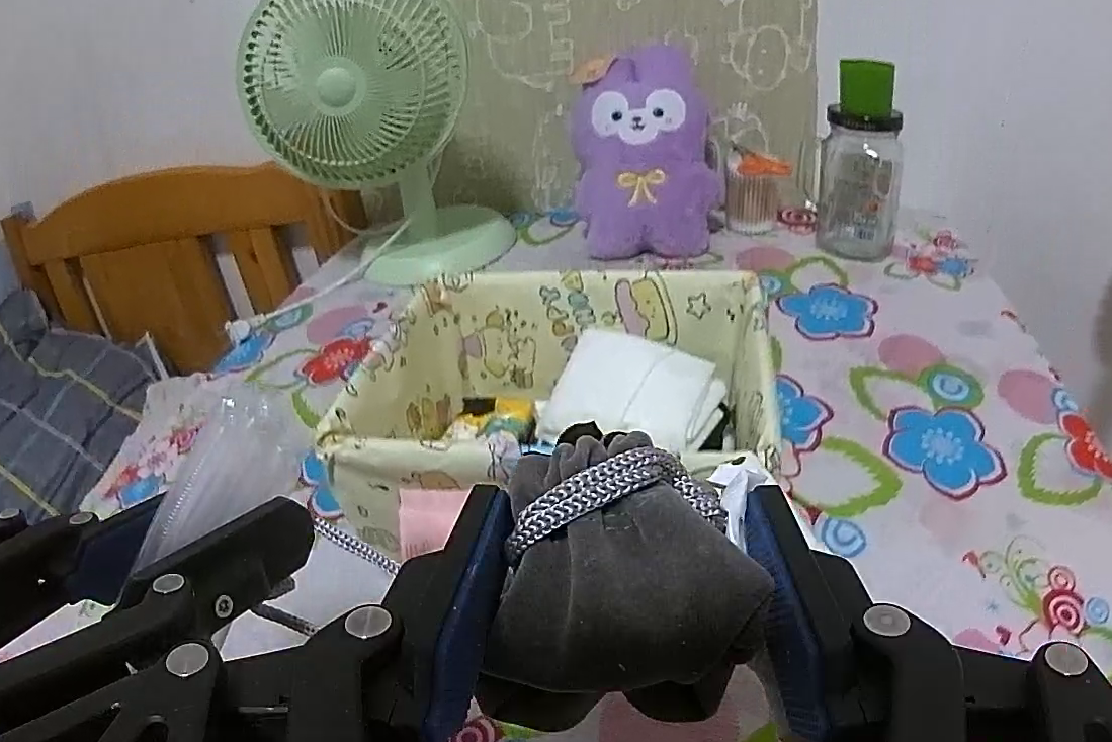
In terms of distance from the viewer, the pouch is, compared with the table fan, closer.
Since the table fan won't move, the purple plush toy must go to the left in the image to meet it.
To reach the pouch, the table fan would have to move horizontally in the image, toward the right.
The purple plush toy is the target; the vertical direction the pouch needs to travel in the image is up.
depth from camera, the purple plush toy vs the pouch: farther
The way the table fan must go, vertically in the frame, to land at the pouch is down.
